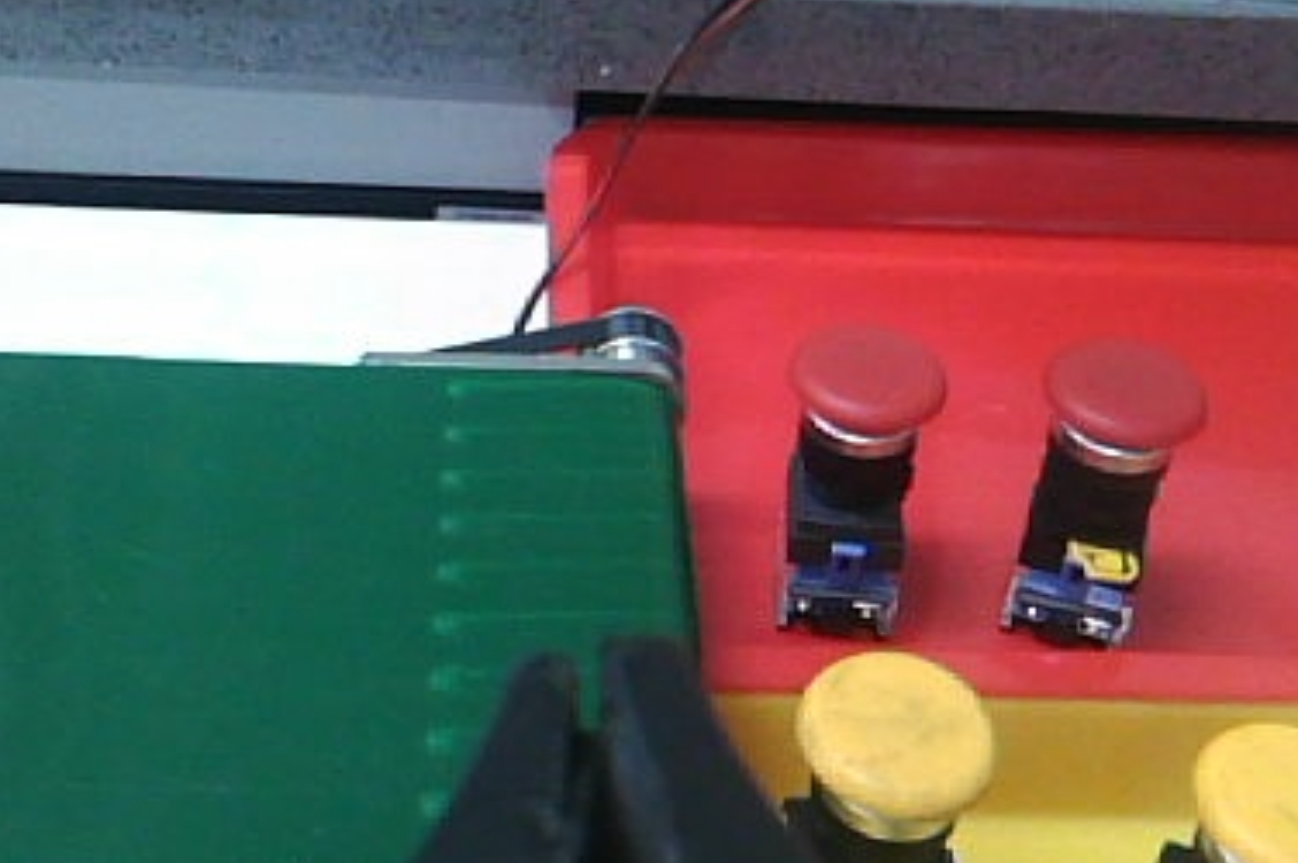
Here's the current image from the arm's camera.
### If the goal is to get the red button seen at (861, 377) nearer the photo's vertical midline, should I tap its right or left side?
right

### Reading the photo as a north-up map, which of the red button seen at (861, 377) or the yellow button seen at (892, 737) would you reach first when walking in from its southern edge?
the yellow button

